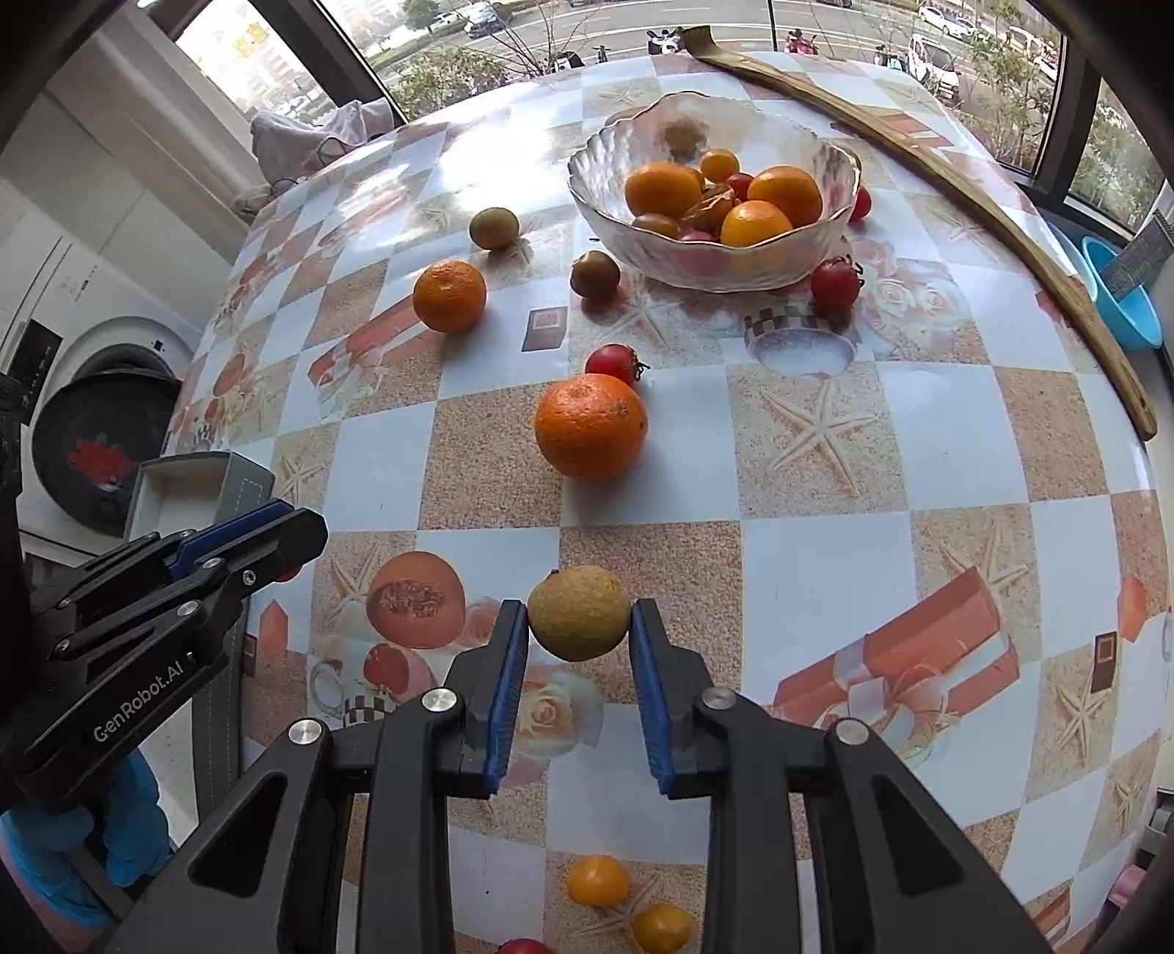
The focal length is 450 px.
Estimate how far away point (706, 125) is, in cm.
17.0
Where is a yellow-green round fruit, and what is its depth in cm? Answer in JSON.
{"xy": [579, 613], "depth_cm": 11.1}
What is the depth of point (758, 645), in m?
0.136
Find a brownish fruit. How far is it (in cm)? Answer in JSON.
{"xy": [594, 274], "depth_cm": 18.0}
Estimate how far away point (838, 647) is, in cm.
12.7
